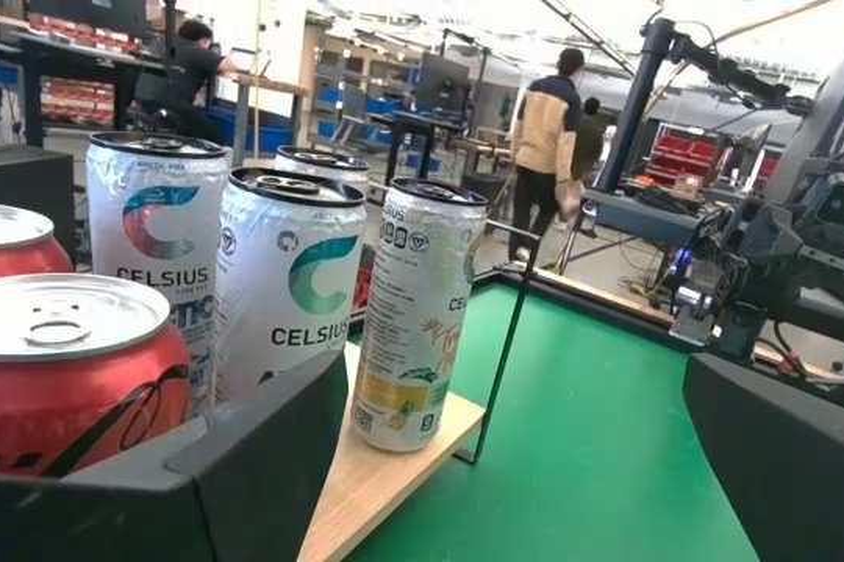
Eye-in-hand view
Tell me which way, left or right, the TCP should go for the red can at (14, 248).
The answer is left.
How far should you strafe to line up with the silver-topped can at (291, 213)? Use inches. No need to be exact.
Close to 3in to the left.
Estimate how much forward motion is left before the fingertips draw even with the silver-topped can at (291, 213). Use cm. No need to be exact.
The silver-topped can at (291, 213) is 8cm ahead.
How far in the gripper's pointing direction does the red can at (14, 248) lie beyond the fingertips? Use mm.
Approx. 55mm.
